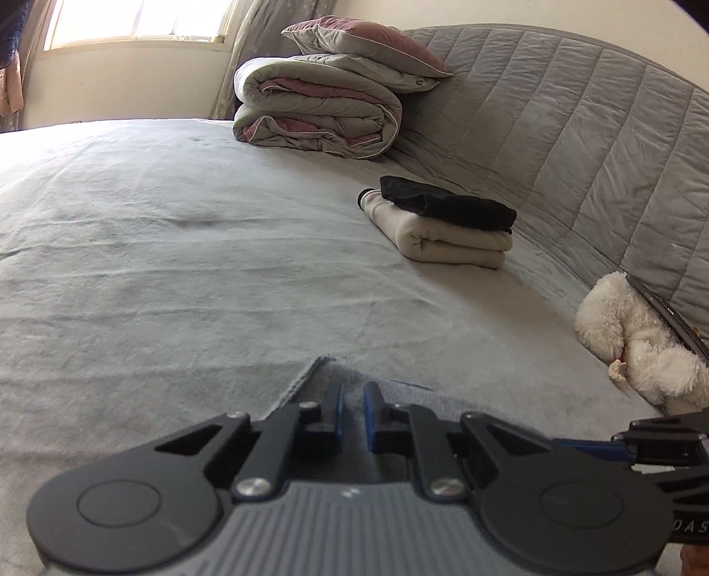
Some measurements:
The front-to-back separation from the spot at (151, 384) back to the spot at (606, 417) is 8.6 centimetres.
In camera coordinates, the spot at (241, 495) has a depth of 6.1 centimetres.
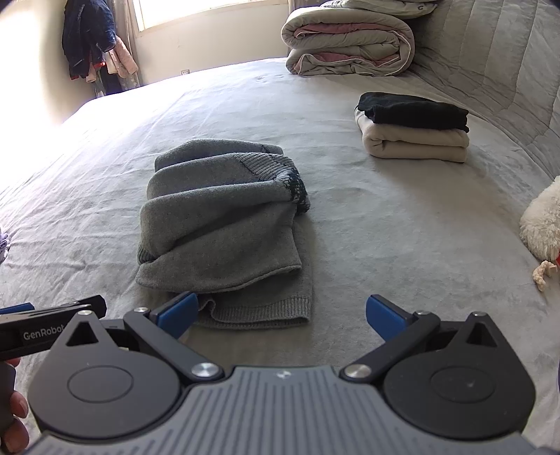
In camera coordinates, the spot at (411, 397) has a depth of 4.3 centimetres.
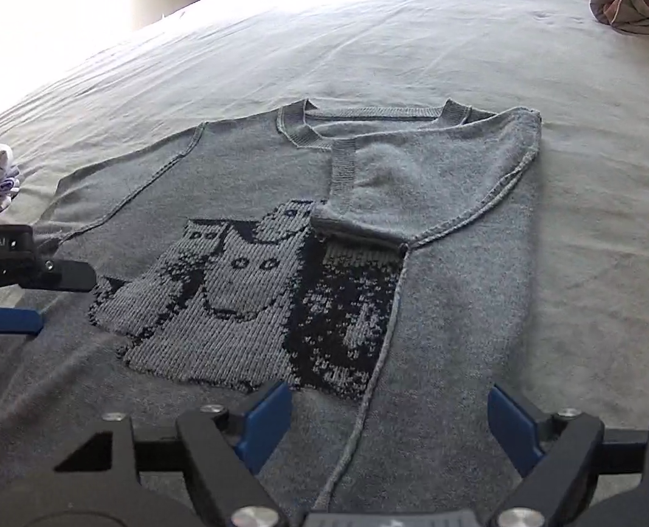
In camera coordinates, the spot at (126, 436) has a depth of 8.0 centimetres.
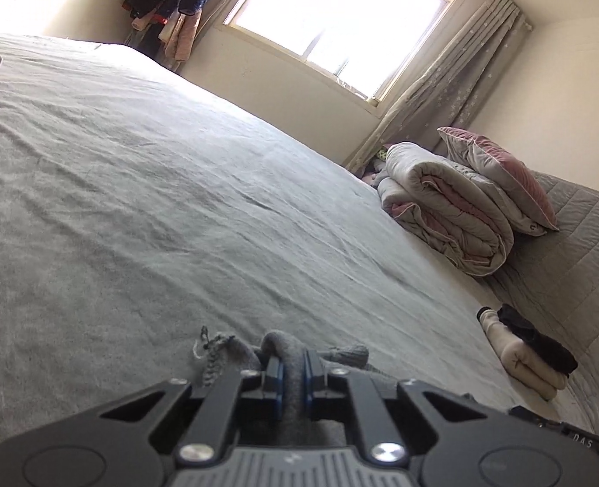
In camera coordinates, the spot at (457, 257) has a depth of 103.7 centimetres.
